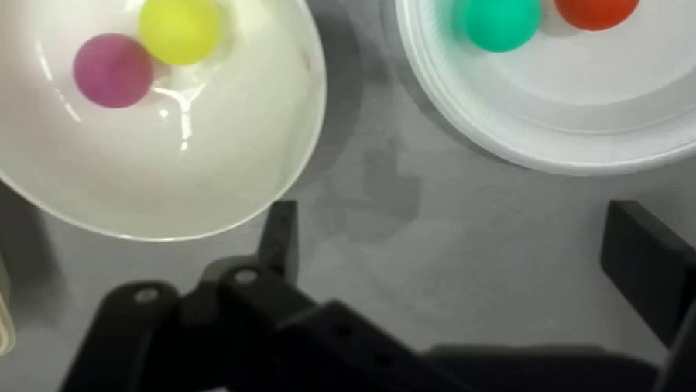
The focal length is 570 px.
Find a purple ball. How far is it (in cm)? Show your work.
Pixel: (112, 71)
Endpoints: (113, 33), (113, 108)
Apparent size = 108 - 33 = 75 px
Physical size ≈ 4.0 cm
Distance from the camera = focal length * physical size / apparent size = 570 * 4.0 / 75 = 30.4 cm
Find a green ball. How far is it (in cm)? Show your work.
Pixel: (502, 13)
Endpoints: (453, 12), (541, 12)
Apparent size = 541 - 453 = 88 px
Physical size ≈ 4.5 cm
Distance from the camera = focal length * physical size / apparent size = 570 * 4.5 / 88 = 29.1 cm
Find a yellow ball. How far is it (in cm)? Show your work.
Pixel: (179, 25)
Endpoints: (138, 19), (224, 33)
Apparent size = sqrt((224 - 138)^2 + (33 - 19)^2) = 87 px
Physical size ≈ 4.2 cm
Distance from the camera = focal length * physical size / apparent size = 570 * 4.2 / 87 = 27.5 cm
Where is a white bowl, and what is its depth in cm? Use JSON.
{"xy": [204, 176], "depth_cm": 32.1}
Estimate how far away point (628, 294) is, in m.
0.146
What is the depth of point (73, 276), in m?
0.420
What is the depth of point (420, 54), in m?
0.302
